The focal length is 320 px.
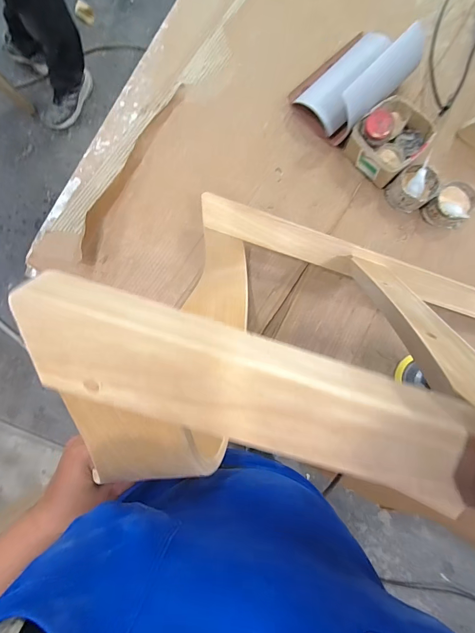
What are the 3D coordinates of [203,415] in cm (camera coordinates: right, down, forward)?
(-2.0, 5.8, 18.8)

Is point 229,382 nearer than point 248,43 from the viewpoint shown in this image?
Yes

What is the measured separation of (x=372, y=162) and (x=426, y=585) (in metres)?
1.512

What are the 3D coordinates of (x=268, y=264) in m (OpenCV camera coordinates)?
(0.066, -0.111, 0.689)

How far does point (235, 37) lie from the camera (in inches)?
29.85

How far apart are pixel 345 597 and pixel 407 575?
144.2 cm

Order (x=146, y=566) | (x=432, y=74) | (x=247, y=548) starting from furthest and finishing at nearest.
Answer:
1. (x=432, y=74)
2. (x=247, y=548)
3. (x=146, y=566)

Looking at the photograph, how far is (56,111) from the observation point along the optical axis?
1.372m

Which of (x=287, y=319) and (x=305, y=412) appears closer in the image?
(x=305, y=412)

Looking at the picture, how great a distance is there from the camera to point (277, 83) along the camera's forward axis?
74.9cm

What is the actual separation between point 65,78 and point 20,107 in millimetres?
278

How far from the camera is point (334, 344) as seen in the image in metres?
0.665

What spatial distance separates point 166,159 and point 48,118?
3.536 feet

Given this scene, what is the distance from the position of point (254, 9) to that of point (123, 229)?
0.624 m

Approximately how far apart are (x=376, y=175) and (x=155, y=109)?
0.512 m

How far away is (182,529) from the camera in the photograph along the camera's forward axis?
21.7 centimetres

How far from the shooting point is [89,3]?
1.478m

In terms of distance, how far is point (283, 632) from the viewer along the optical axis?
17.2cm

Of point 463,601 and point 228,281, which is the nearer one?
point 228,281

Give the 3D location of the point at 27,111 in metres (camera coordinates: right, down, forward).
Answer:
(-0.903, -0.883, 1.388)

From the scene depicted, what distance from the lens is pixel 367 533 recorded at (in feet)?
4.060

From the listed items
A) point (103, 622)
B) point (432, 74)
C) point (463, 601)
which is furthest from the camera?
point (463, 601)

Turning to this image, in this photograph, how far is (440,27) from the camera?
0.755 m
